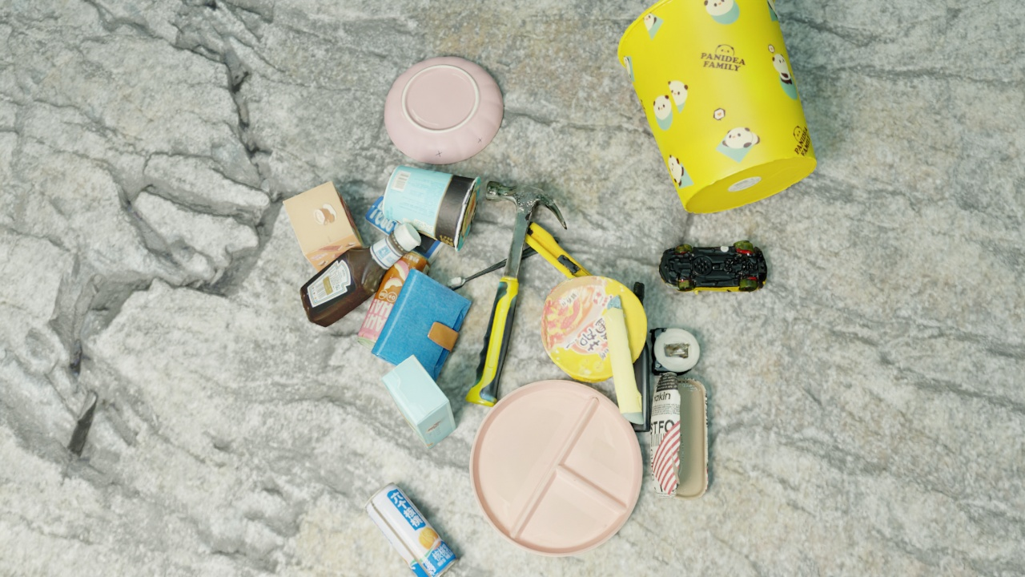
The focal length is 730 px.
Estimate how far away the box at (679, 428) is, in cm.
97.0
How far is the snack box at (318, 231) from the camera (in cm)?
107.4
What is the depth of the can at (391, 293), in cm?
105.3
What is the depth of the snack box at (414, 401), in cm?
94.7
